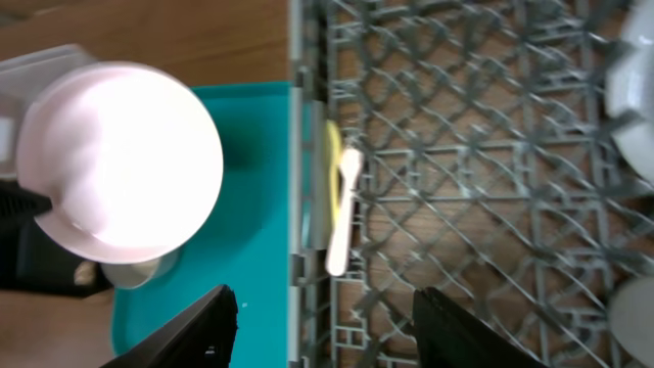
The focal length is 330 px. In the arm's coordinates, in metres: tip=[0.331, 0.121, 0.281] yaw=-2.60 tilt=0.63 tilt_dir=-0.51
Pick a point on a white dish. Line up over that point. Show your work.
White dish: pixel (119, 154)
Going straight down, the gripper lands at: (412, 241)
Error right in the image ≈ -0.274 m
Error up in the image ≈ 0.086 m
Image right, in the arm's axes = (cos(yaw), sin(yaw)) = (cos(-2.60), sin(-2.60)) = (-0.857, -0.516)
Image up, in the arm's axes = (-sin(yaw), cos(yaw)) = (0.516, -0.857)
Move = error right × image right + error up × image up = -0.274 × (-0.857, -0.516) + 0.086 × (0.516, -0.857) = (0.279, 0.068) m
Target = tip + move = (0.331, 0.121) + (0.279, 0.068) = (0.610, 0.189) m
Distance to move = √(0.279² + 0.068²) = 0.287 m
Lined up already (within 0.02 m)? 0.287 ≥ 0.02, so no
